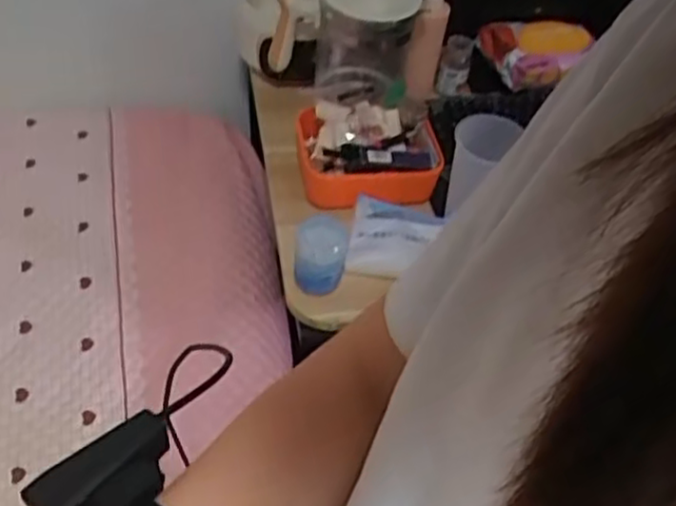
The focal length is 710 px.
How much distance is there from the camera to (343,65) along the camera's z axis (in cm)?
107.1

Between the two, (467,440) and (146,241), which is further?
(146,241)

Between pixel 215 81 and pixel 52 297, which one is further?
pixel 215 81

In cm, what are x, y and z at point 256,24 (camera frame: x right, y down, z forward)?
(-12.9, -36.4, 113.3)

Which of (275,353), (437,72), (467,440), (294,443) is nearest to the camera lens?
(467,440)

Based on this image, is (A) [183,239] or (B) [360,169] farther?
(A) [183,239]

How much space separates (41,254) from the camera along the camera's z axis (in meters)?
1.051

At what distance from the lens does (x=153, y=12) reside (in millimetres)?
957

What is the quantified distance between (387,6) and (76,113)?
22.00 inches

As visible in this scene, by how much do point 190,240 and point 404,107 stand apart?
378 millimetres

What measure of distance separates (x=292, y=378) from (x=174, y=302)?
2.112 ft

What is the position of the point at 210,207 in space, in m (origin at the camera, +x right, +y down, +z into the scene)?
(-0.199, -0.071, 1.120)

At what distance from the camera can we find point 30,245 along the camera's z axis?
105.8 centimetres

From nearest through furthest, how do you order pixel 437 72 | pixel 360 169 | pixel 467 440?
pixel 467 440, pixel 360 169, pixel 437 72

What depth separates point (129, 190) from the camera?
111.1 cm

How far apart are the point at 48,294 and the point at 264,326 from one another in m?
0.311

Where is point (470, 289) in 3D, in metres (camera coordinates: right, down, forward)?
(0.055, 0.015, 0.295)

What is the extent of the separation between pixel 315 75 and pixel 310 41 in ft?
0.208

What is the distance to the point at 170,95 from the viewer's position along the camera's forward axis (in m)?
1.159

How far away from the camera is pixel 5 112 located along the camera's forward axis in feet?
3.938

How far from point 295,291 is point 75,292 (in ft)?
1.185

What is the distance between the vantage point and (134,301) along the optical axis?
3.243 feet

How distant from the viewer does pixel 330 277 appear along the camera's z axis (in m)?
0.808
